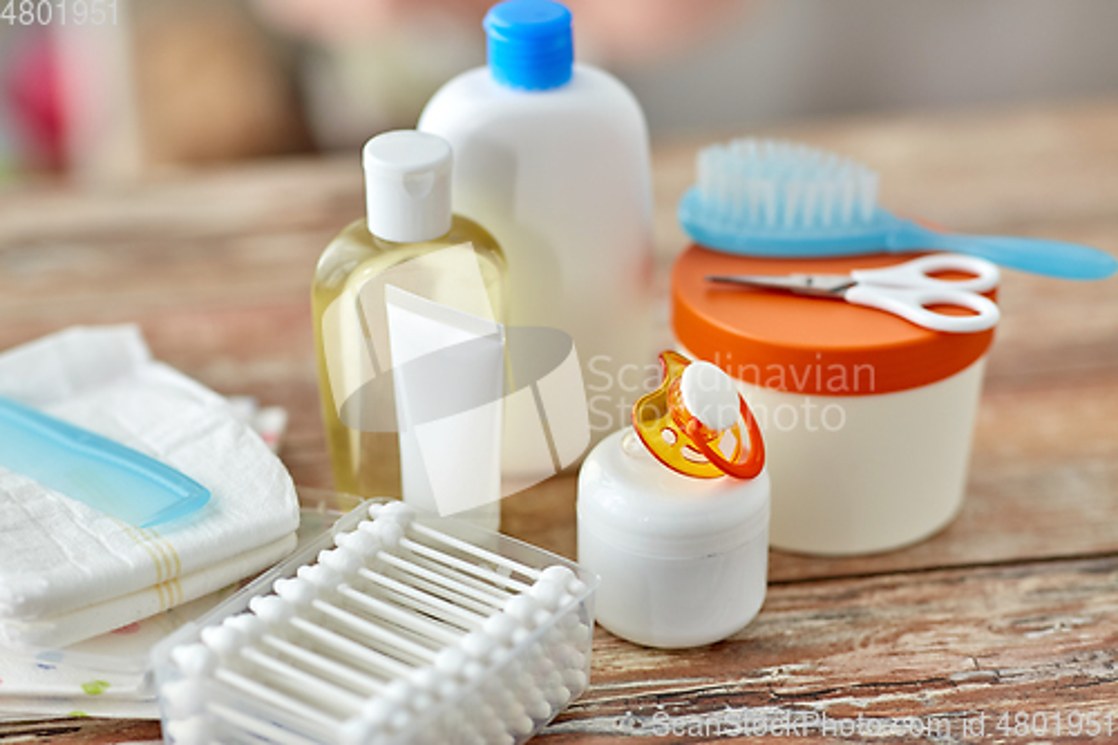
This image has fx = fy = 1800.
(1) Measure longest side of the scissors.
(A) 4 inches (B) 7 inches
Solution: A
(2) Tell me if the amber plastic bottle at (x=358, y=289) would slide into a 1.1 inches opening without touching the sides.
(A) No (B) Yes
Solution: A
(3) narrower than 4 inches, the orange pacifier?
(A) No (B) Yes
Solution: B
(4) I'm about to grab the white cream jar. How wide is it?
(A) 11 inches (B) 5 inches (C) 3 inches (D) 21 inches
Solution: C
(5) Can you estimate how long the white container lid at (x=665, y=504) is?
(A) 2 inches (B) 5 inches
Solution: A
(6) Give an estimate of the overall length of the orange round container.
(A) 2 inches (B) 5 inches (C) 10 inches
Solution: B
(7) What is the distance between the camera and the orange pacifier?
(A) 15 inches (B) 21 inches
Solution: B
